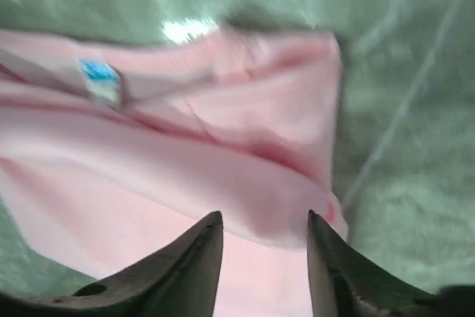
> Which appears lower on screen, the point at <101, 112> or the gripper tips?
the gripper tips
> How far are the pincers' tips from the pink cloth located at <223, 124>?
5.7 centimeters
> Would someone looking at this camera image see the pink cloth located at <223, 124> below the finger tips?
no
